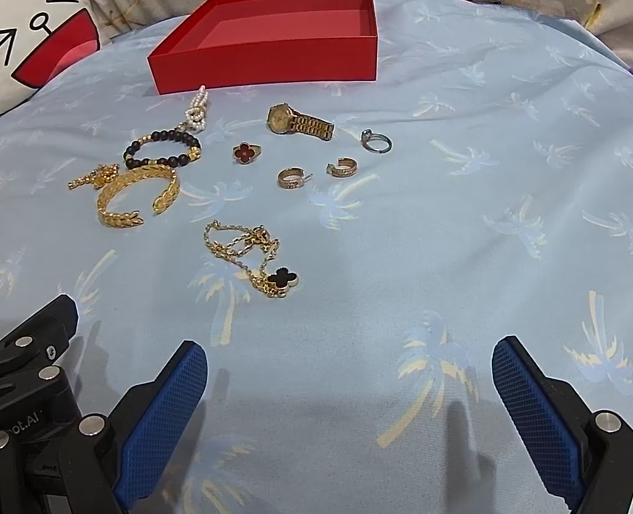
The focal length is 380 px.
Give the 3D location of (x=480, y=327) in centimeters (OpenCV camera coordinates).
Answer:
(7.1, 3.1, 15.3)

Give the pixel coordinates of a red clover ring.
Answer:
[245,151]

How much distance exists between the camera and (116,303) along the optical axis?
17.6cm

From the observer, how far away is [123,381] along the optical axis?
0.146 meters

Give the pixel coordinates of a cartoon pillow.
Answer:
[5,45]

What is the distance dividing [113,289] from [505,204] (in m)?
0.229

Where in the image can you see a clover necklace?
(251, 257)

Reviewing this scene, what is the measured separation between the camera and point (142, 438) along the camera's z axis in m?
0.072

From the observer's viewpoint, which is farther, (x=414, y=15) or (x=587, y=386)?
(x=414, y=15)

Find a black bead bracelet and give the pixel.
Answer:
[163,148]

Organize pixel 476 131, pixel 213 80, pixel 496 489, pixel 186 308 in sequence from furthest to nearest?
pixel 213 80 > pixel 476 131 > pixel 186 308 > pixel 496 489

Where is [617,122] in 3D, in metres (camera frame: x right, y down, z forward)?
(0.318, -0.142, 0.291)

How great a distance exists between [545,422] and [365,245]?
0.133m

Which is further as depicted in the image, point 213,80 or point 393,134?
point 213,80

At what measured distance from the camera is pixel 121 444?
0.067m

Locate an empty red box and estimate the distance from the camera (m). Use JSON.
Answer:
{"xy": [263, 60], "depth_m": 0.337}

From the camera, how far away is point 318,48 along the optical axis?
32.3 cm

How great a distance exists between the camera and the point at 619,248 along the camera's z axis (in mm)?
175

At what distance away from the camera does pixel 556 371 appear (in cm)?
13.3

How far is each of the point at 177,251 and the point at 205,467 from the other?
11.7 centimetres

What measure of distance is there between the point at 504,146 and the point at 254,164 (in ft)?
0.610

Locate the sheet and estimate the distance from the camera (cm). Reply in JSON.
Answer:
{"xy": [534, 260], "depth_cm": 17.5}

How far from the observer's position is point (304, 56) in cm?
33.0
